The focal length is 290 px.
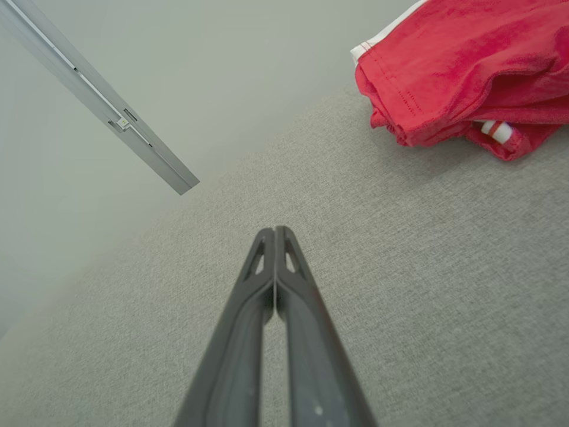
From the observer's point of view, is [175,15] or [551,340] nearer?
[551,340]

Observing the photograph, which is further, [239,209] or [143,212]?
[143,212]

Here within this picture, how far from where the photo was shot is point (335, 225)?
0.229 metres

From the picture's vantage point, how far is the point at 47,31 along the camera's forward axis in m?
0.545

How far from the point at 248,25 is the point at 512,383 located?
0.693m

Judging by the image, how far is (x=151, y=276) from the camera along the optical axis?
327 millimetres

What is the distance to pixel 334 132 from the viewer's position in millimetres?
324

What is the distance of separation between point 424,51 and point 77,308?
1.628 feet

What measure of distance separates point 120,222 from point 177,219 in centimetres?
53.4

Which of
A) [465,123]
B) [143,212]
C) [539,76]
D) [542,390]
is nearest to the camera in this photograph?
[542,390]

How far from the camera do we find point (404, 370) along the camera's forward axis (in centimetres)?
15.1

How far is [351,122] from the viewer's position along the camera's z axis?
1.047 feet

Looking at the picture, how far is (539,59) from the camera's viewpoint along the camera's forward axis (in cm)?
15.5

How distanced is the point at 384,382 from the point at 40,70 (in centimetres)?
81.7

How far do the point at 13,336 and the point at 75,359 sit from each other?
1.133 feet

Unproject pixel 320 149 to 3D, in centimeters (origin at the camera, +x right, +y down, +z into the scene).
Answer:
(3.8, -6.8, 31.4)

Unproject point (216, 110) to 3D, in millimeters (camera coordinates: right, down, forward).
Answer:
(-163, -248, 693)

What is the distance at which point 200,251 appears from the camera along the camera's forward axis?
0.304 metres

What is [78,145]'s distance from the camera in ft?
2.230

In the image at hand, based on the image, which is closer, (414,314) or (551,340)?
(551,340)

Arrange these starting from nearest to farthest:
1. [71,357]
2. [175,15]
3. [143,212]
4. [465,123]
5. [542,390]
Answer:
1. [542,390]
2. [465,123]
3. [71,357]
4. [175,15]
5. [143,212]

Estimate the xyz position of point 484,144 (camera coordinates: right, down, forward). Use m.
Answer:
(0.130, -0.045, 0.197)

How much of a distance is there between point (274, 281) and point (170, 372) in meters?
0.196
